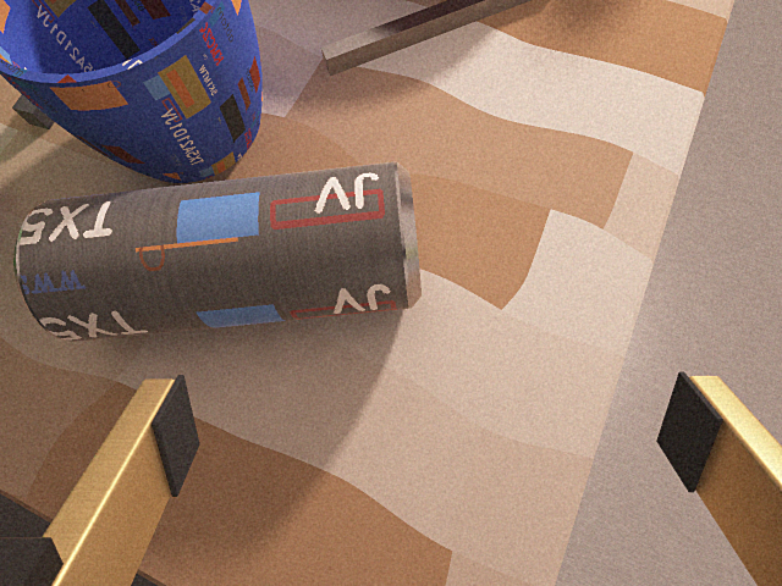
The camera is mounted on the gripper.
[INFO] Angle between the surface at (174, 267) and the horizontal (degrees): 32
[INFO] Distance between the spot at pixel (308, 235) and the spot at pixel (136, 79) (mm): 74
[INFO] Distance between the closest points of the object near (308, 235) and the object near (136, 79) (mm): 16
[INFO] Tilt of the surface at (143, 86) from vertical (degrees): 1
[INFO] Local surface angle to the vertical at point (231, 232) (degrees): 78
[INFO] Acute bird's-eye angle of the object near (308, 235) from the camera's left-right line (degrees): 4
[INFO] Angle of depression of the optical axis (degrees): 69
